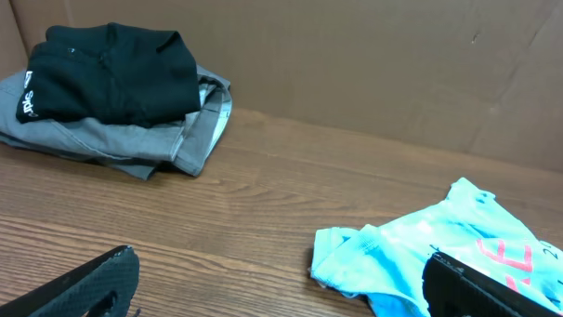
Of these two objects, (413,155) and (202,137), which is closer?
(202,137)

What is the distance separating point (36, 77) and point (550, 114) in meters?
0.838

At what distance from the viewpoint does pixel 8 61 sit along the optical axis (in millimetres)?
576

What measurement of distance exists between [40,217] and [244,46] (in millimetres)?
403

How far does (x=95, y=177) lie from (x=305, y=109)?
38.5cm

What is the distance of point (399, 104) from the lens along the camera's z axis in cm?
58.5

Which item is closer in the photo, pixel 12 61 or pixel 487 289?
pixel 487 289

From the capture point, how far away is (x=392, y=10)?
1.640 ft

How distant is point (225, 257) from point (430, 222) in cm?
26.0

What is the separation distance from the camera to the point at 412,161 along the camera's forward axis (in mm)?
550

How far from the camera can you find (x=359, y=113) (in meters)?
0.602

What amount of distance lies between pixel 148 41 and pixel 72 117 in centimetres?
14.7

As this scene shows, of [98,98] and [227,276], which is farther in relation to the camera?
[98,98]

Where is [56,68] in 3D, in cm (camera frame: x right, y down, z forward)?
(-27.0, -10.8, 36.0)

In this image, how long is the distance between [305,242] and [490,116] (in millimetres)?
490

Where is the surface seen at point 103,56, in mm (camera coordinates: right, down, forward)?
(-240, -138, 405)

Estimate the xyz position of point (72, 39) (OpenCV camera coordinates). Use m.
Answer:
(-0.287, -0.164, 0.412)

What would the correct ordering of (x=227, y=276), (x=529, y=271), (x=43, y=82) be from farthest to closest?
(x=43, y=82) → (x=529, y=271) → (x=227, y=276)

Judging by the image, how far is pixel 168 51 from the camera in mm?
425

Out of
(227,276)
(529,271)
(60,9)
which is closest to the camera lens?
(227,276)

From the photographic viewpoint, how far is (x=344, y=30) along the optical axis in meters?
0.522

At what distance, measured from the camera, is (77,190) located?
339mm

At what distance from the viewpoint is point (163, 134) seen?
0.367 meters
